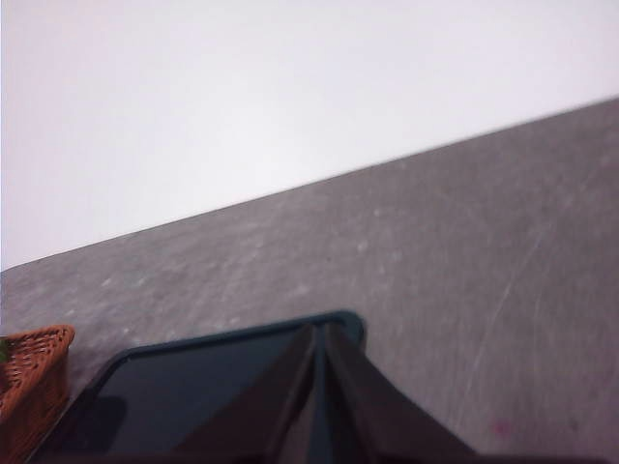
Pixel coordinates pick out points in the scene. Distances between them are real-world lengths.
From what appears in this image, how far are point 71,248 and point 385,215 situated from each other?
2.298 feet

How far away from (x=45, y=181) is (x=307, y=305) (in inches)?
27.18

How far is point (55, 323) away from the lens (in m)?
0.599

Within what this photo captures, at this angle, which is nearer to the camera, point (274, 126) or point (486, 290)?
point (486, 290)

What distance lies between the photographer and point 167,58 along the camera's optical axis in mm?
713

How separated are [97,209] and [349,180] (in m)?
0.510

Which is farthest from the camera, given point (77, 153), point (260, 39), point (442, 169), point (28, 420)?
point (77, 153)

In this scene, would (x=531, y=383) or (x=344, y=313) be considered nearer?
(x=531, y=383)

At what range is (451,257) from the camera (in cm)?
41.7

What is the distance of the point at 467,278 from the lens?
1.245ft

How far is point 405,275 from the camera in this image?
0.416 m

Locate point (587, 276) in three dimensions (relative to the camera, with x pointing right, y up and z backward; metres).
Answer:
(0.204, -0.035, -0.333)

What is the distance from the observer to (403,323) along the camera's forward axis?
1.171ft

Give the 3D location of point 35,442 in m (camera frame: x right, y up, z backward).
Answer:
(-0.238, -0.178, -0.368)

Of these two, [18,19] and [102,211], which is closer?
[18,19]

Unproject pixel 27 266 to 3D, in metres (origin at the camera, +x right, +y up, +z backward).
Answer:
(-0.602, -0.074, -0.912)

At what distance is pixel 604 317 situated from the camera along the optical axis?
0.294 m

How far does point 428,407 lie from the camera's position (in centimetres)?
27.8

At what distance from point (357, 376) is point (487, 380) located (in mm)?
225

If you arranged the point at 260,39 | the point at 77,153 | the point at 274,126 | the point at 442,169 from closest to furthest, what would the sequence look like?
the point at 442,169 → the point at 260,39 → the point at 274,126 → the point at 77,153

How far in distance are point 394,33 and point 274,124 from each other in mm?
234

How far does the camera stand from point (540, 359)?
282 millimetres

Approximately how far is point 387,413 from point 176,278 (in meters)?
0.556
